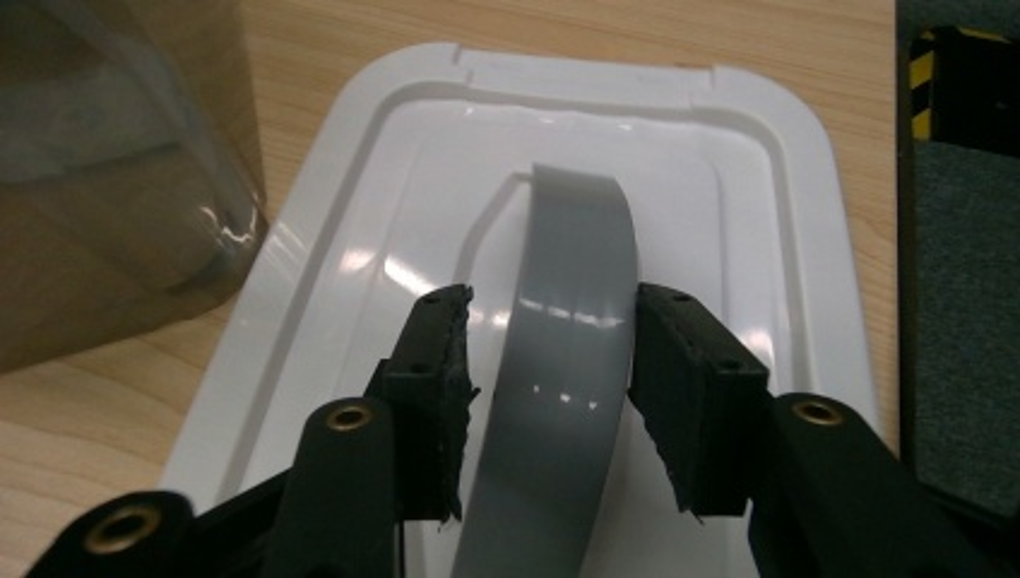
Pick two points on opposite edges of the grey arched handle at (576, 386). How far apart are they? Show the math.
Real size: about 2.1 cm
Edge pixels: (498, 371), (623, 396)
Size in the image = sqrt((623 - 498)^2 + (396 - 371)^2) = 127 px
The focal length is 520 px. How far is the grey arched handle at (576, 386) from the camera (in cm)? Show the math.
Depth = focal length * real size / size in the image = 520 * 2.1 / 127 = 8.6 cm
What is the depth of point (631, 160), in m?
0.182
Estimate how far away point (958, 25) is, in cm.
113.7
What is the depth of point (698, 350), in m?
0.074
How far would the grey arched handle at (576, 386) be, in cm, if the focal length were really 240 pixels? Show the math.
Depth = focal length * real size / size in the image = 240 * 2.1 / 127 = 4.0 cm
